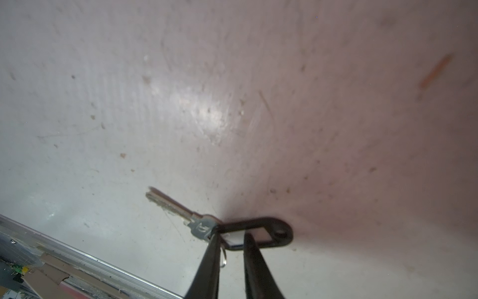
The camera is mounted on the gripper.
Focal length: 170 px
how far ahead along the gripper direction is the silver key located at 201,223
1.0 cm.

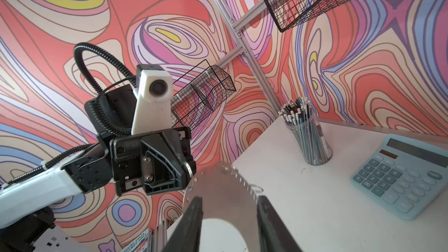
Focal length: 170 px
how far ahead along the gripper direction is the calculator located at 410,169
19.2 cm.

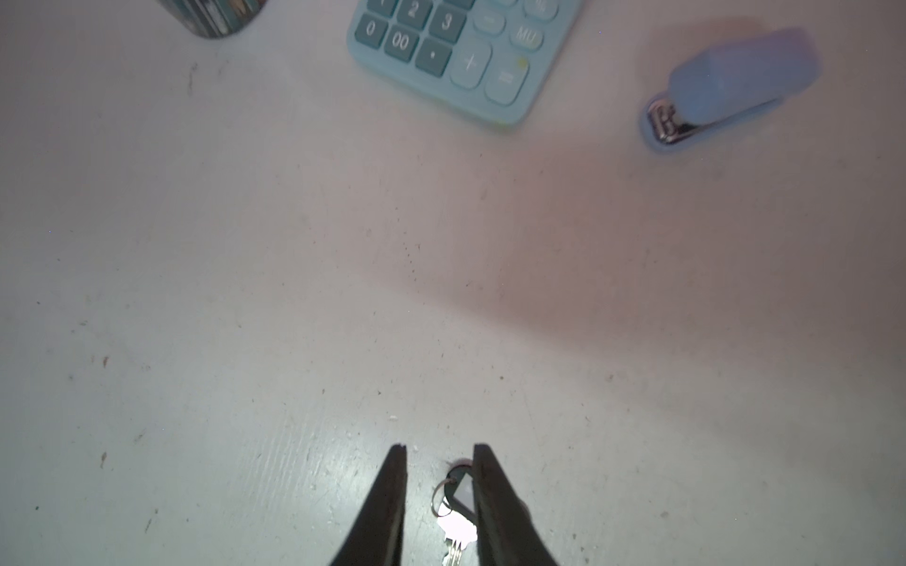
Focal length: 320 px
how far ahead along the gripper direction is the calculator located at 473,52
14.0 cm.

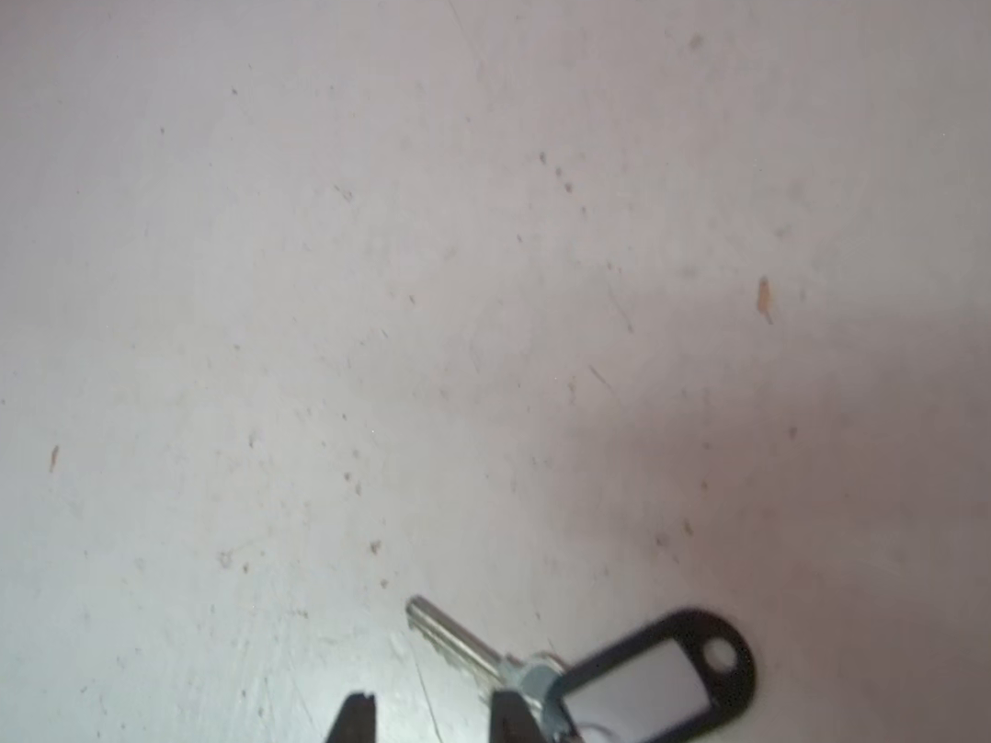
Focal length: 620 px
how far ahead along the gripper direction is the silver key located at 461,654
4.9 cm.

